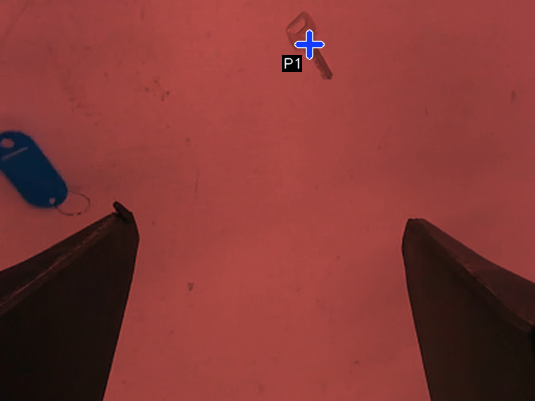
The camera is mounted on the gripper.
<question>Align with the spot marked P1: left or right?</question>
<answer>Right.</answer>
